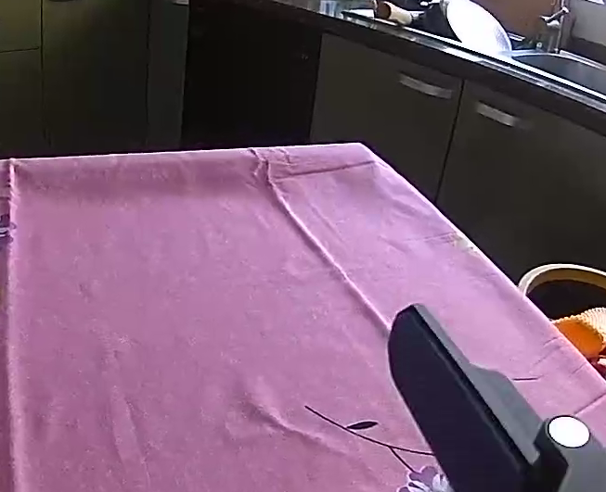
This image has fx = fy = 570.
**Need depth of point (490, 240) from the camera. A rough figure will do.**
~108 centimeters.

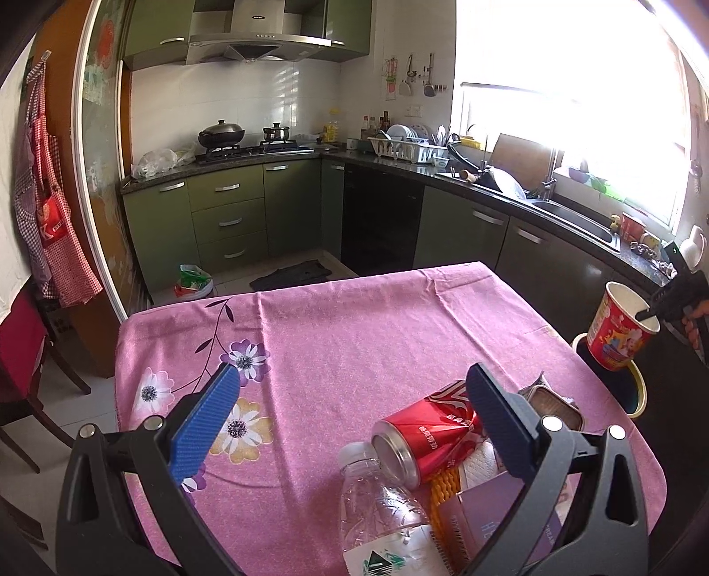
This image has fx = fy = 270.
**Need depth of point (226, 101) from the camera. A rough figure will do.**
~149 centimeters.

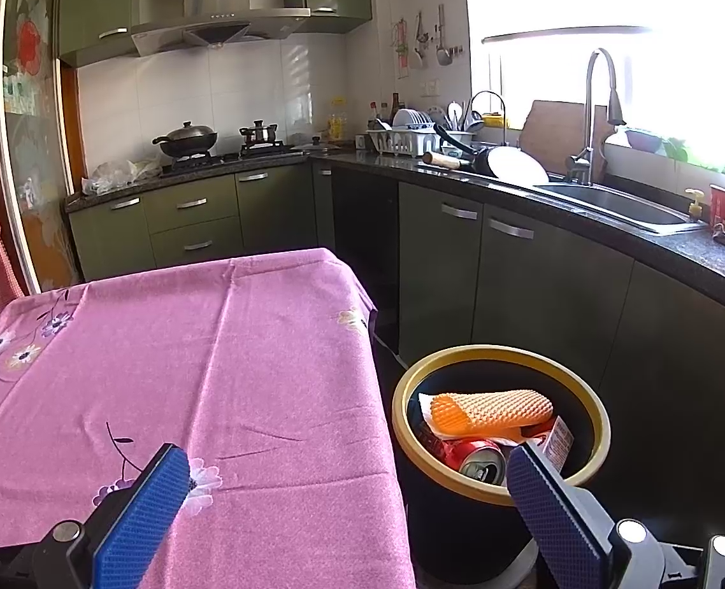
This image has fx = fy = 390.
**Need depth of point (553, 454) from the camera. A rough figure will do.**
~35 centimeters.

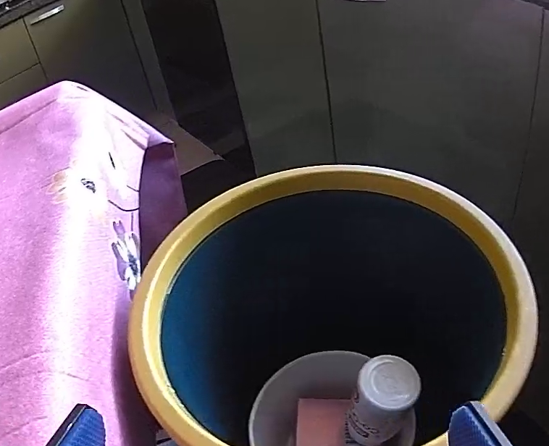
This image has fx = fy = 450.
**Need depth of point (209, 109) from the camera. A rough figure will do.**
~140 centimeters.

